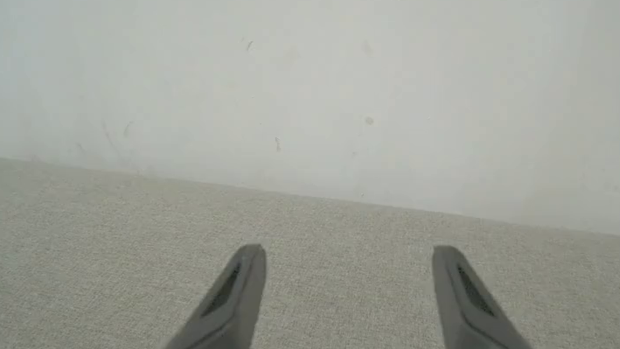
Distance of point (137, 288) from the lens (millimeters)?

313mm

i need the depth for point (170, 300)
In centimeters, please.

30.3cm

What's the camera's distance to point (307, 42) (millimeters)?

524mm

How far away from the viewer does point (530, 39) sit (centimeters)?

45.3cm

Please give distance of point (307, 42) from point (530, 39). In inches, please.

9.9in

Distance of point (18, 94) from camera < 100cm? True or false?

True

